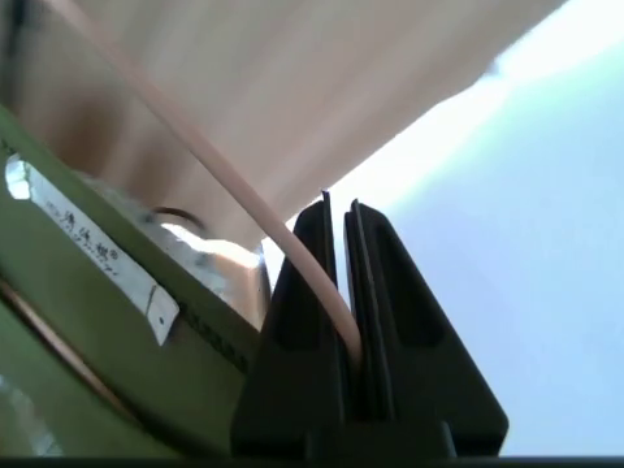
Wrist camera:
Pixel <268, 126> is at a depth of 104.1 centimeters.
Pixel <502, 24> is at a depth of 83.1 centimeters.
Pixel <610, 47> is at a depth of 73.8 centimeters.
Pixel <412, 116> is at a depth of 106.5 centimeters.
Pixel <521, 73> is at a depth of 84.2 centimeters.
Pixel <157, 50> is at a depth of 77.0 centimeters.
